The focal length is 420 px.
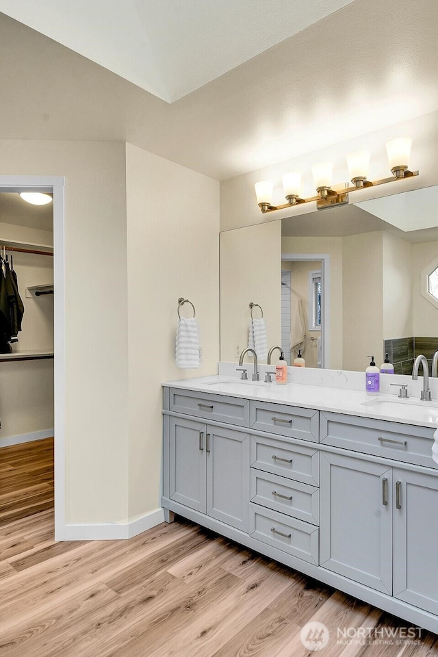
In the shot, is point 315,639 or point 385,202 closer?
point 315,639

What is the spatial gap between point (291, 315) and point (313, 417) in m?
0.95

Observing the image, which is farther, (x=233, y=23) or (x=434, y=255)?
(x=434, y=255)

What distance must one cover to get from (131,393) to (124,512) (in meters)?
0.72

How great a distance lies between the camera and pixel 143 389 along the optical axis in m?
2.61

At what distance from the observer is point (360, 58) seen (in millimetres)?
1731

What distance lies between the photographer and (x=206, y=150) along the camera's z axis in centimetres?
262

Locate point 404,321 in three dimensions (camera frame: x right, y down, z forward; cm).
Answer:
(101, -4, 229)

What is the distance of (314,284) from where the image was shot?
105 inches

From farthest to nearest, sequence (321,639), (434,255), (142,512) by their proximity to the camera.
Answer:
(142,512) → (434,255) → (321,639)

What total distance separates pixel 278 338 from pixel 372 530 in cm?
134

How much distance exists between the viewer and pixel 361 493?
71.8 inches

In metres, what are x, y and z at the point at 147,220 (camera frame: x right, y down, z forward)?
(-0.45, -0.68, 2.64)

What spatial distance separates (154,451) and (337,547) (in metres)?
1.25

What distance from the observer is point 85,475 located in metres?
2.54

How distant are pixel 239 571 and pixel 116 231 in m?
2.01

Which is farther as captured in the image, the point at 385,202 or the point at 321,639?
the point at 385,202

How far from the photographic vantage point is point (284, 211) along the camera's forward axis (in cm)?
279

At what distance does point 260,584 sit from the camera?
207 centimetres

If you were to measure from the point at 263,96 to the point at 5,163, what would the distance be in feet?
5.07

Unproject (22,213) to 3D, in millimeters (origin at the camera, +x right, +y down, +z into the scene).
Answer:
(-1920, -1129, 4109)

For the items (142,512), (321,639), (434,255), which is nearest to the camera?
(321,639)

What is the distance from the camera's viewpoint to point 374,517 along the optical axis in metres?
1.78
